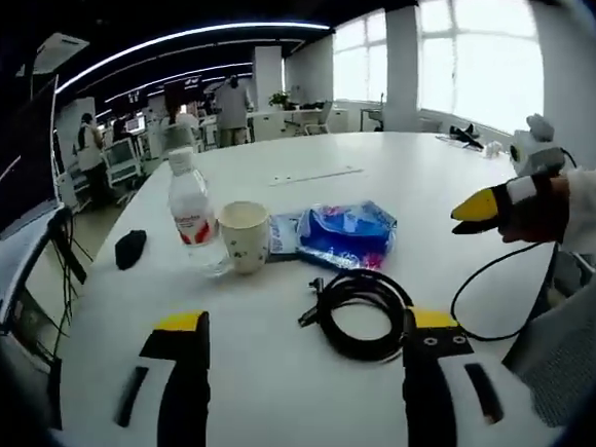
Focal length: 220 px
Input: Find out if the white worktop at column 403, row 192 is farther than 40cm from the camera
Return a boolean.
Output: True
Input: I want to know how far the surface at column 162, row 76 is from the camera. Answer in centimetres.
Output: Around 377.5cm
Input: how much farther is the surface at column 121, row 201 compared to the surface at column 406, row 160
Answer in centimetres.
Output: Around 166.4cm
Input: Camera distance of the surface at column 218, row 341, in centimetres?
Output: Around 20.4cm
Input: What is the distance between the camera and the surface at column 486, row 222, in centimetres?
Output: Around 14.7cm
